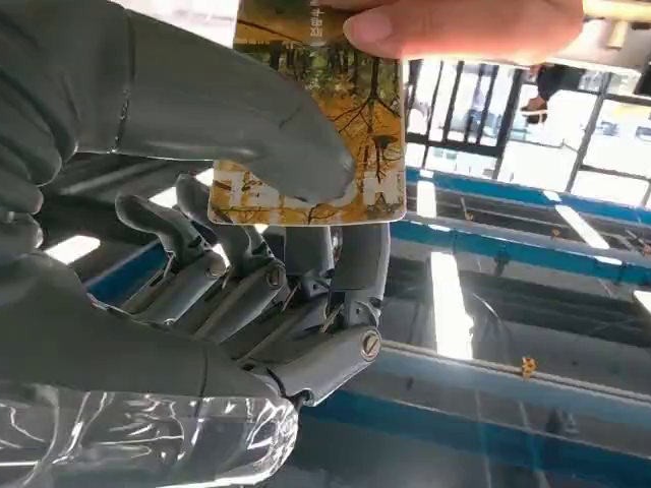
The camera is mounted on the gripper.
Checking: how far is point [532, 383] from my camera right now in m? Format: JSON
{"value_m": 1.94}
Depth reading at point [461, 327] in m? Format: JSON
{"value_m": 2.28}
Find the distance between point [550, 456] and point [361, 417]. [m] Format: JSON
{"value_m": 0.81}
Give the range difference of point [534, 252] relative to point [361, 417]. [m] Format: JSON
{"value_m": 1.11}
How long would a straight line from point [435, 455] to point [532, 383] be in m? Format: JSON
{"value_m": 0.54}
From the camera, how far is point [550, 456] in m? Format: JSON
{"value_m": 1.79}
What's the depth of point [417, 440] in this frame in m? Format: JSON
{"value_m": 1.96}
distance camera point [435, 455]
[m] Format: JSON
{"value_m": 1.89}
